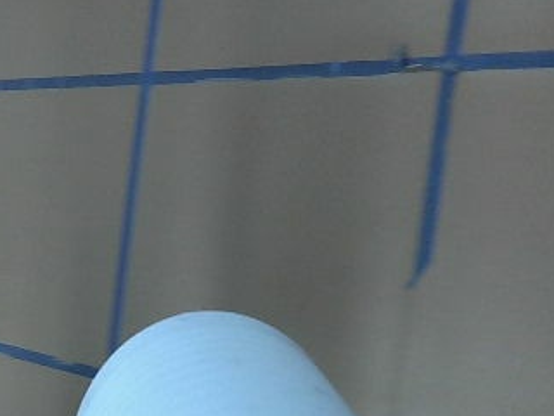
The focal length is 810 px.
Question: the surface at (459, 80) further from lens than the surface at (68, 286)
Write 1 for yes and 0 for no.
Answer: 0

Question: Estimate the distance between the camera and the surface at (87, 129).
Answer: 26.4 inches

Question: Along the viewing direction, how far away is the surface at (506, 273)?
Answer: 18.7 inches

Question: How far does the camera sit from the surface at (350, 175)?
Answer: 21.1 inches

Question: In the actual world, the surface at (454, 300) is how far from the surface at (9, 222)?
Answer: 16.1 inches

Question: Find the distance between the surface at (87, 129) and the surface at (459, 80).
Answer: 12.3 inches

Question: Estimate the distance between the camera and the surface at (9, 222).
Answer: 27.8 inches

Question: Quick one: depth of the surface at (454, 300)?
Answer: 19.2 inches

